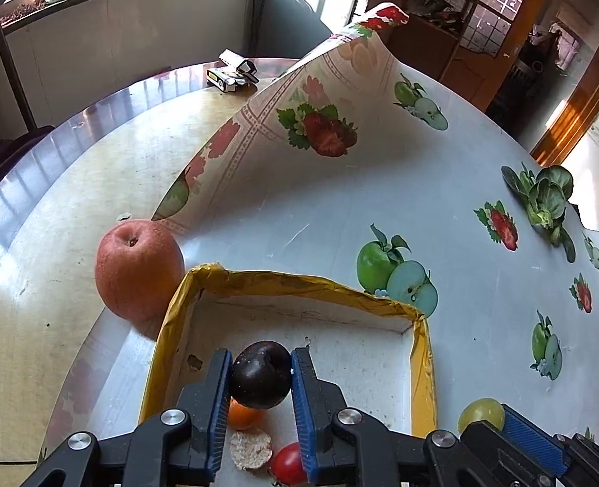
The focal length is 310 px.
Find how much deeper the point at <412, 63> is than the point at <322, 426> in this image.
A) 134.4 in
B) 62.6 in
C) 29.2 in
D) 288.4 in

B

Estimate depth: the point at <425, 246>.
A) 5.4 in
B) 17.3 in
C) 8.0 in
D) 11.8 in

D

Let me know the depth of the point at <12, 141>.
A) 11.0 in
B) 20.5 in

B

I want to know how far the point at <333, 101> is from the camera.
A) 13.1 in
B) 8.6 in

A

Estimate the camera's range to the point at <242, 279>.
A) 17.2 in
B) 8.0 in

B

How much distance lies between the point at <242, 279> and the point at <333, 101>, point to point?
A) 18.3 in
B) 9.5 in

B

